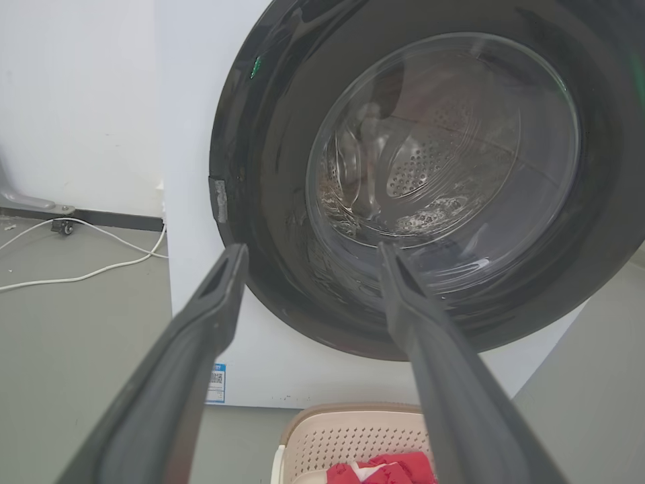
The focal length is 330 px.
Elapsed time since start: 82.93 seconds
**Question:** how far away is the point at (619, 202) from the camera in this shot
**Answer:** 36.5 cm

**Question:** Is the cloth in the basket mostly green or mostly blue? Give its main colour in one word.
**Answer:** Red

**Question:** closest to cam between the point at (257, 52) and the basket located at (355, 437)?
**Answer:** the point at (257, 52)

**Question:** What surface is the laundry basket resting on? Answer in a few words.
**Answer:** A plain grey floor

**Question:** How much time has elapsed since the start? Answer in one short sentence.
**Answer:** 82.93 seconds have elapsed since the start.

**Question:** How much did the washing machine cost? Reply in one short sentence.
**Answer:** I can't tell the washing machine's price from the photo.

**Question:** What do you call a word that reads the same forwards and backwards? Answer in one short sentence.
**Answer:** It is called a palindrome.

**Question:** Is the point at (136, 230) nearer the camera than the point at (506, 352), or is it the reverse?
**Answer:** the point at (506, 352)

